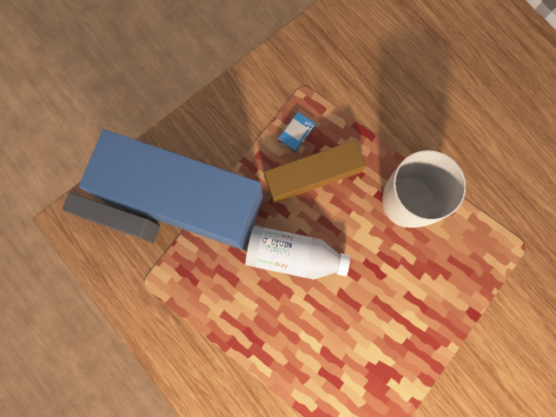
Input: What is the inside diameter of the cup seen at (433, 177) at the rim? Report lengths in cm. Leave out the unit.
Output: 8.7
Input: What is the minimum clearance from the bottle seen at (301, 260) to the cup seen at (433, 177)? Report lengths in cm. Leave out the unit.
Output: 8.1
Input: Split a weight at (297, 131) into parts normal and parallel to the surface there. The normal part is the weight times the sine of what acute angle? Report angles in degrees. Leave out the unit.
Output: 90
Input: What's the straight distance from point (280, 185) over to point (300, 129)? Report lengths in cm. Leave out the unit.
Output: 10.0
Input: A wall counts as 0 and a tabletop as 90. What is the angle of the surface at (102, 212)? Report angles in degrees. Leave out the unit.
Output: 90
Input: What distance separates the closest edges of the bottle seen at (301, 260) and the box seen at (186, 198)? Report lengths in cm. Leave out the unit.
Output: 0.5
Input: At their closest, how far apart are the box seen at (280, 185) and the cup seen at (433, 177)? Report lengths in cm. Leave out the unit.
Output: 3.8
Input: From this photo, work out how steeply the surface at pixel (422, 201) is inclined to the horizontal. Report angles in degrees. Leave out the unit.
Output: 0
